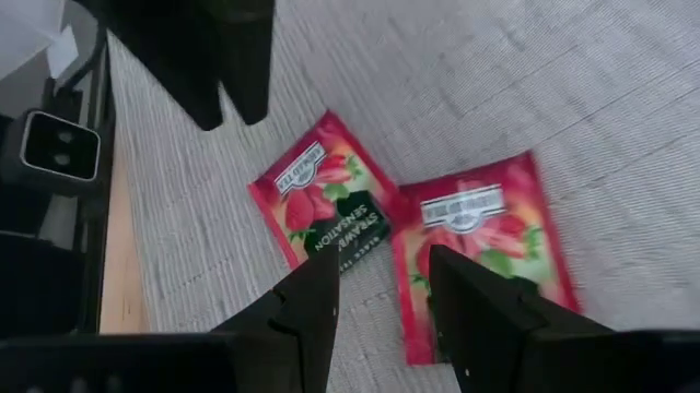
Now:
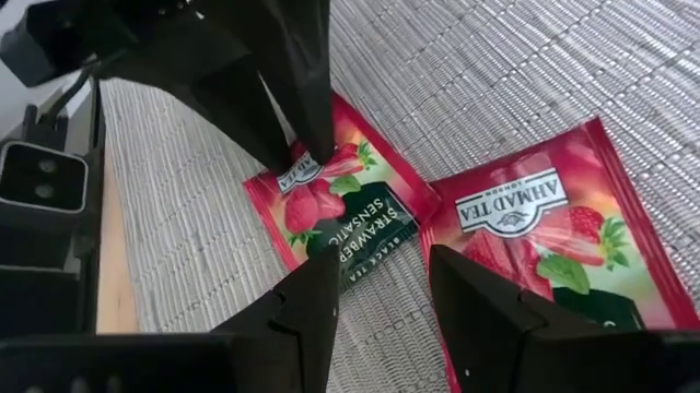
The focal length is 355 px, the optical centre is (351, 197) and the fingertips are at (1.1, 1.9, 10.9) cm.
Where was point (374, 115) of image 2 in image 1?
[362, 131]
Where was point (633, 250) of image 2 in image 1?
[544, 249]
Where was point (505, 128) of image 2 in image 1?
[465, 150]
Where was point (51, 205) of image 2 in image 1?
[67, 172]
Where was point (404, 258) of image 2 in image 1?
[380, 252]
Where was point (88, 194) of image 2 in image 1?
[99, 166]
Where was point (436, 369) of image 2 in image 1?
[395, 337]
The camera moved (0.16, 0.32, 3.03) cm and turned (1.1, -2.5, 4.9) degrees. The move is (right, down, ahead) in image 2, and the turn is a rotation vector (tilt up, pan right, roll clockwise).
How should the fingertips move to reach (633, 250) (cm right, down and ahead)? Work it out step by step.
Match in image 1: (544, 249)
Lens distortion: small
Corrected for the turn = (544, 249) rotated by (-1.1, 2.5, -4.9) degrees = (569, 240)
Disparity in x = 569 - 633 = -64 px
Pixels from centre = 569 - 351 = 218 px
Depth = (focal length * move right - pixels from centre * move ahead) / disparity = (355 * 0.16 - 218 * 3.03) / (-64) = (56.8 - 660.54) / (-64) = -603.74 / (-64) = 9.4 cm
Right of the camera = (x - centre x) * depth / focal length = (633 - 351) * 9.4 / 355 = 7.5 cm
Down from the camera = (y - centre y) * depth / focal length = (250 - 197) * 9.4 / 355 = 1.4 cm
From the fingertips = (right, down, depth) - fingertips = (7.5, 1.4, 9.4) - (1.1, 1.9, 10.9) = (6.4, -0.5, -1.5) cm
Between the fingers? no
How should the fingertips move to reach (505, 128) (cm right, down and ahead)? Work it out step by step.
Match in image 1: (465, 150)
Lens distortion: small
Corrected for the turn = (465, 150) rotated by (-1.1, 2.5, -4.9) degrees = (478, 146)
Disparity in x = 478 - 505 = -27 px
Pixels from centre = 478 - 351 = 127 px
Depth = (focal length * move right - pixels from centre * move ahead) / disparity = (355 * 0.16 - 127 * 3.03) / (-27) = (56.8 - 384.81) / (-27) = -328.01 / (-27) = 12.1 cm
Right of the camera = (x - centre x) * depth / focal length = (505 - 351) * 12.1 / 355 = 5.2 cm
Down from the camera = (y - centre y) * depth / focal length = (128 - 197) * 12.1 / 355 = -2.4 cm
From the fingertips = (right, down, depth) - fingertips = (5.2, -2.4, 12.1) - (1.1, 1.9, 10.9) = (4.1, -4.3, 1.2) cm
Between the fingers? no
